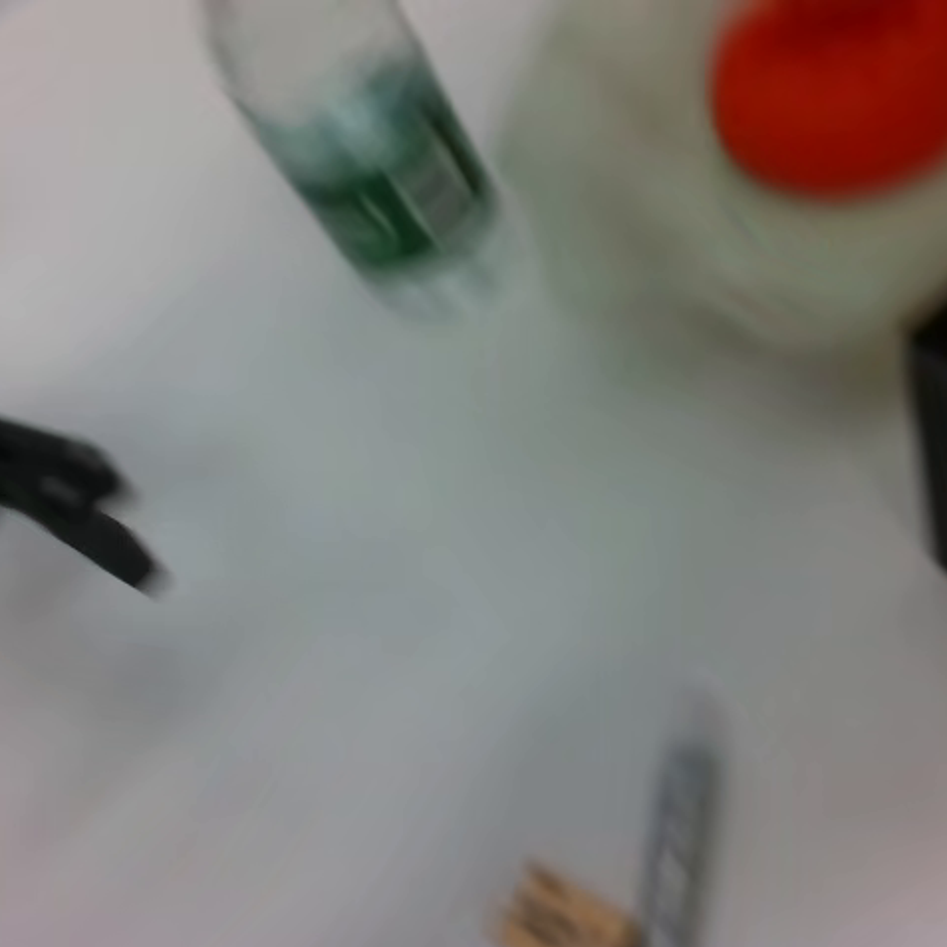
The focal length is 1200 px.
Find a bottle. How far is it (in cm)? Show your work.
Pixel: (334, 84)
Edges: (279, 166), (436, 76)
Apparent size = √((436 - 279)² + (166 - 76)²) = 181 px
Real size ≈ 5.7 cm
Depth = focal length × real size / apparent size = 1200 × 5.7 / 181 = 37.8 cm
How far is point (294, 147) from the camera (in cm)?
36.9
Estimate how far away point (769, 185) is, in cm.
39.1
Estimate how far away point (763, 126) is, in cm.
37.8
